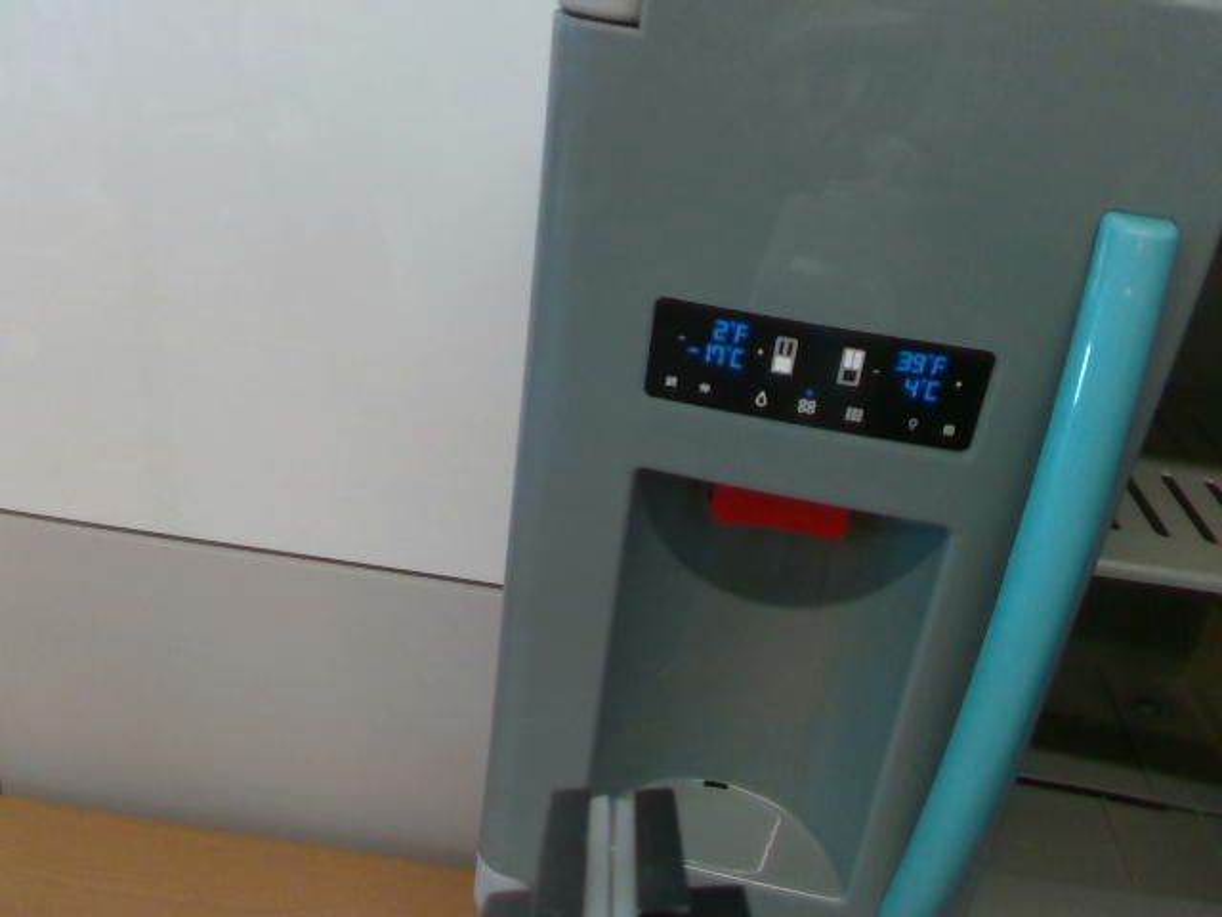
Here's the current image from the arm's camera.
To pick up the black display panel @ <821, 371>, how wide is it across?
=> 2.5 centimetres.
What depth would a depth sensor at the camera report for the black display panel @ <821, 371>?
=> 28.9 centimetres.
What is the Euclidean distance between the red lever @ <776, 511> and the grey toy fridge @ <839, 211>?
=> 8.9 centimetres.
